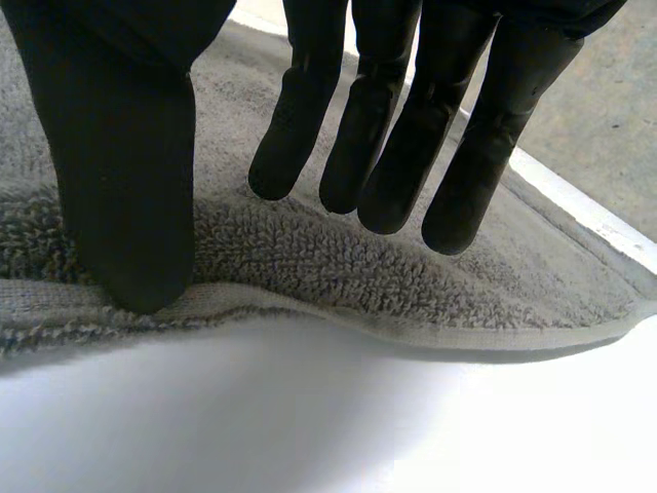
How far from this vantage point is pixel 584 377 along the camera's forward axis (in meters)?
0.170

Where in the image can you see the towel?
(309, 258)

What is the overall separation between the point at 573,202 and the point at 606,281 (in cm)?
34.9

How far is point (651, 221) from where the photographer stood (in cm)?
55.2

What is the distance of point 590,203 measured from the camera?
1.942 feet

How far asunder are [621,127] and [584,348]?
0.553m

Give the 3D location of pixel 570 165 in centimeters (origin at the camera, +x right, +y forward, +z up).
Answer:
(39.2, 64.2, 12.4)

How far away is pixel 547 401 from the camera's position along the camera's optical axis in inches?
5.95

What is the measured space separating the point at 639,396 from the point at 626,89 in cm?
58.6

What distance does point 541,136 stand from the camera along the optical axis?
0.681 meters

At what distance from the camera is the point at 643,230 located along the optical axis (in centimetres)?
55.9

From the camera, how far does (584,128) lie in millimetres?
626

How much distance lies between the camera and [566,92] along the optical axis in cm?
65.2

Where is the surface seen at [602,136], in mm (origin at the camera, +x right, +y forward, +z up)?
(420, 607, 162)

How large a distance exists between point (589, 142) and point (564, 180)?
0.066 meters
